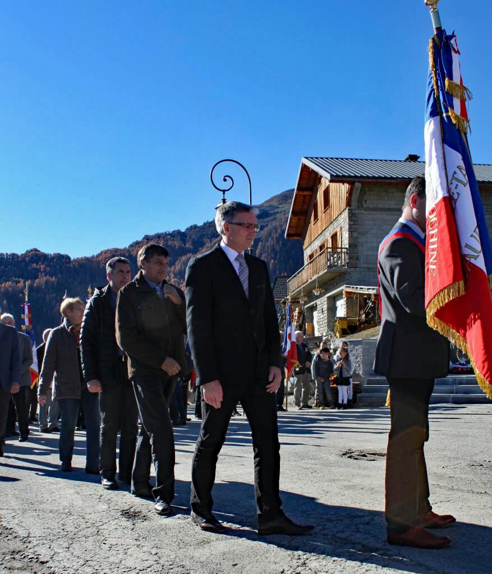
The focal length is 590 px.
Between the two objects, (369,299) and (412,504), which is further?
(369,299)

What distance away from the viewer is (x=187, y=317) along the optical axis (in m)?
3.61

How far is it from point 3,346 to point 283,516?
16.0 ft

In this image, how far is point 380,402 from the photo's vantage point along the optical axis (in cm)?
1559

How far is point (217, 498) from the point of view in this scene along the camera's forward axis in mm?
4293

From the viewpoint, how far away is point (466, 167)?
3.60 m

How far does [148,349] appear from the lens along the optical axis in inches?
170

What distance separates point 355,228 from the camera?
28719 millimetres

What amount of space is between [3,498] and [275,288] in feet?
166

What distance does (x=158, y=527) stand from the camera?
351cm

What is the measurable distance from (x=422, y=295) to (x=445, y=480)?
216cm

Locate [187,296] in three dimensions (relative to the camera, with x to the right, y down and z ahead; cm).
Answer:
(-36, 6, 364)

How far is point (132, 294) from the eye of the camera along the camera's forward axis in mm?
4543

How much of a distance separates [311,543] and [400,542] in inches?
18.3

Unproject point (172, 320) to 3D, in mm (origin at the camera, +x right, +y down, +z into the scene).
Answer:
(-583, 265, 4668)

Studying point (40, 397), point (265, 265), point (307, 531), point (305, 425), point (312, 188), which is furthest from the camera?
point (312, 188)

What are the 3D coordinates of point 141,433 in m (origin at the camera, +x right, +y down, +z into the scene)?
(-0.82, 1.14, 4.58)

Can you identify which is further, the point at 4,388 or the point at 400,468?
the point at 4,388

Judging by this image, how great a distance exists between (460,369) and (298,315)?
1771cm

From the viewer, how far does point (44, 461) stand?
681 centimetres

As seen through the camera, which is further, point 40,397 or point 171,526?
point 40,397

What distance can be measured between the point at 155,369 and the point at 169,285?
742 millimetres

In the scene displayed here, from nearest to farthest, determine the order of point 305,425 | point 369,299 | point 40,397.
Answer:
1. point 40,397
2. point 305,425
3. point 369,299
